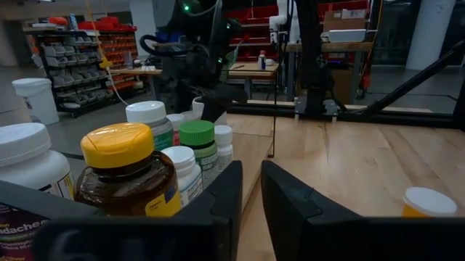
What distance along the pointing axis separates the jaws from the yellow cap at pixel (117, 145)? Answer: Approximately 4.2 centimeters.
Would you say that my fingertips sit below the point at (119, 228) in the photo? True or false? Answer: False.
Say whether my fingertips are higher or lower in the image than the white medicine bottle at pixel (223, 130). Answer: In the image, the fingertips appear lower than the white medicine bottle at pixel (223, 130).
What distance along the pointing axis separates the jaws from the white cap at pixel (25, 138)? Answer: Approximately 7.3 centimeters.
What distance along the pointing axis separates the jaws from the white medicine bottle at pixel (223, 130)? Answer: Approximately 20.5 centimeters.
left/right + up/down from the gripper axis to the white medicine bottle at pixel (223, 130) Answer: Move 2.6 centimeters to the left and 5.1 centimeters down.
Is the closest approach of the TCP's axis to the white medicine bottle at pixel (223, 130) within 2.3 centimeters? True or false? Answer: false
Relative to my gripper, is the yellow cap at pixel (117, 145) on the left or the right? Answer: I'm going with left.
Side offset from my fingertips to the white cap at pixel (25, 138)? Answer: It's 17.5 centimeters to the left.
